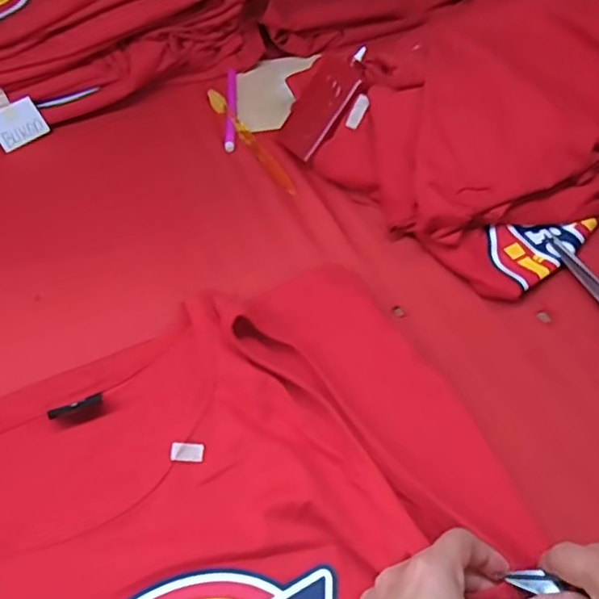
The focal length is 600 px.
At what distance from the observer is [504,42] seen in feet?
1.815

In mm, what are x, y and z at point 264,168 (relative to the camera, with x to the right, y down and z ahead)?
(-36, -135, 619)

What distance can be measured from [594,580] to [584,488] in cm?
14.8

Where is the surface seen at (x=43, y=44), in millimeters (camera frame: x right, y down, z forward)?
(-271, -270, 637)

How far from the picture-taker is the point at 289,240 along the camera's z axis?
569 millimetres

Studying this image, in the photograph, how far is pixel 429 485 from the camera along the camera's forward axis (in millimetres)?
411

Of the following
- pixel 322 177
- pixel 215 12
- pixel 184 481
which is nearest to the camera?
pixel 184 481

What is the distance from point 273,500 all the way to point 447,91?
37.9 cm

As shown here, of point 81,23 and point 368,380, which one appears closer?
point 368,380

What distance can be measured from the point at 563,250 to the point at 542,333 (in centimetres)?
8.4

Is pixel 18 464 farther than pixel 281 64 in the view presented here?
No

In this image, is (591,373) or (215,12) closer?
(591,373)

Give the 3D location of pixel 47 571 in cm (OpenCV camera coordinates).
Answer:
(-17.3, 18.7, 41.3)

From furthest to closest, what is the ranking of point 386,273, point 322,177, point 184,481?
1. point 322,177
2. point 386,273
3. point 184,481

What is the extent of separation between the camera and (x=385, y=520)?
39.2cm

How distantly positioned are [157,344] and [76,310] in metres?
0.094

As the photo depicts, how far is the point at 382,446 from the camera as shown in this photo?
1.418ft

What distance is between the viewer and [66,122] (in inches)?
26.78

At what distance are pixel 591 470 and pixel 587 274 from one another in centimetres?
16.7

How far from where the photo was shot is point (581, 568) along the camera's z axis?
0.307 meters

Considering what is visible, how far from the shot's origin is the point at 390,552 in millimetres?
383

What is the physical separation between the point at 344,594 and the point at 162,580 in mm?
123

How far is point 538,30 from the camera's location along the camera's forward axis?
1.834 ft
